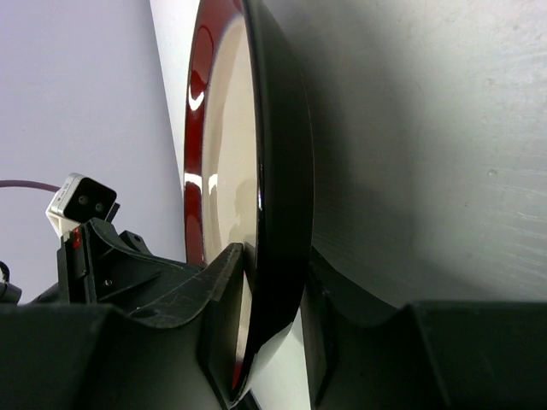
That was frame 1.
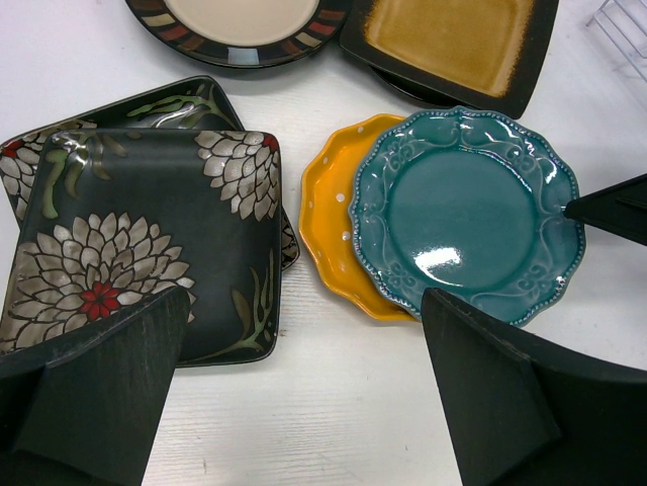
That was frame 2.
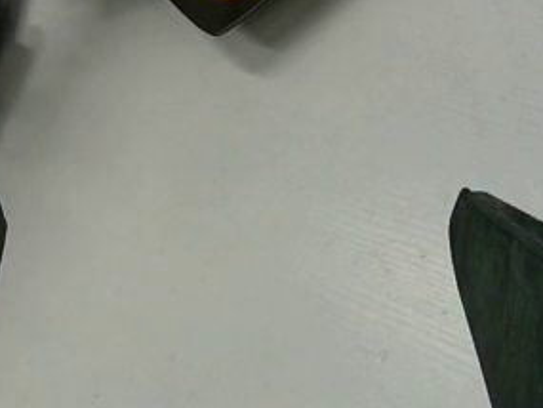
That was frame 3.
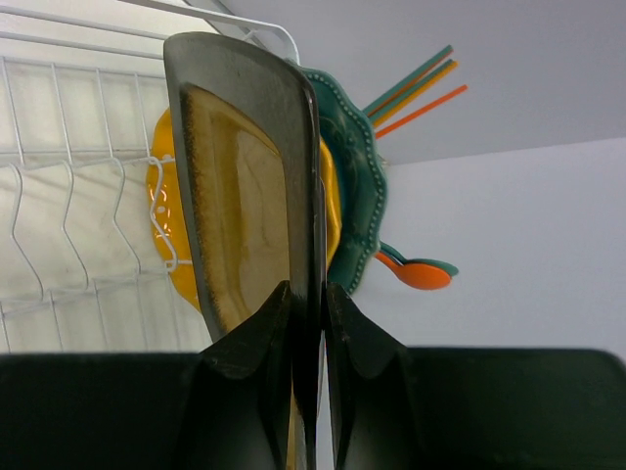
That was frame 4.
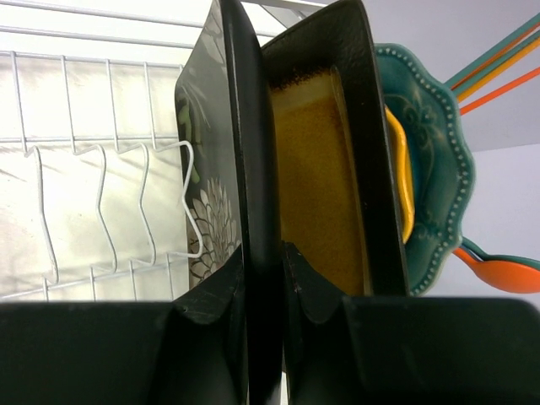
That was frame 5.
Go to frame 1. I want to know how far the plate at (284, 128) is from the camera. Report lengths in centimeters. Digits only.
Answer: 9.7
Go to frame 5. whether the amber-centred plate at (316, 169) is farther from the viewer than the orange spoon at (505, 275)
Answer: no
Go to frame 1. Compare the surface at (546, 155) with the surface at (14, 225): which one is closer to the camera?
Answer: surface at (546, 155)
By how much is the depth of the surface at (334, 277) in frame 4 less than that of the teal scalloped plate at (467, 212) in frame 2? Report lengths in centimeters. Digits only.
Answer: 8.9
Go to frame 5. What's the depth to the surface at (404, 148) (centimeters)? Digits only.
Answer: 16.9
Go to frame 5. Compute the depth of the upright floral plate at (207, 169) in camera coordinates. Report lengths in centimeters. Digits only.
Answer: 20.4
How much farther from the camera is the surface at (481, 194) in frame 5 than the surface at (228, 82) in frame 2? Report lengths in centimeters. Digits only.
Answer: 6.3
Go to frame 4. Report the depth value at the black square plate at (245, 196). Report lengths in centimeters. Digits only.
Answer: 17.6
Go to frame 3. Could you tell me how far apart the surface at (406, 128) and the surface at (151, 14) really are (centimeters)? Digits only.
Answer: 22.0
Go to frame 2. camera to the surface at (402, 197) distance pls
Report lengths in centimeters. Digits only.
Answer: 35.8
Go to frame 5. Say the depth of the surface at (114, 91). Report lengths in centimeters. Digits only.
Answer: 28.2
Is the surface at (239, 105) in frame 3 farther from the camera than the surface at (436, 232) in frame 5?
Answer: yes
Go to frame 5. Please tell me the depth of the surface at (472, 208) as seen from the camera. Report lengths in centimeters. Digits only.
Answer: 44.2
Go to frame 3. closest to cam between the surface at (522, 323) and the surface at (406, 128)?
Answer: surface at (522, 323)
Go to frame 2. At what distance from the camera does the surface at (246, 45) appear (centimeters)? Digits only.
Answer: 36.4
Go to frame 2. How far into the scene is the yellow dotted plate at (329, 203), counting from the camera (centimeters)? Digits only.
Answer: 35.7
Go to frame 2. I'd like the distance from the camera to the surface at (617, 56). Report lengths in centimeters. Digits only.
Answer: 45.3
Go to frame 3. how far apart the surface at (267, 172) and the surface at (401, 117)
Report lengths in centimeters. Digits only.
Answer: 8.1
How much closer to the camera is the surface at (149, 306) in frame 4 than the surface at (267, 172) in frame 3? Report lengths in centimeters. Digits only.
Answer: 8.1
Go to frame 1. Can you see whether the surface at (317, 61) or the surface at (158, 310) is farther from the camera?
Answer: surface at (317, 61)
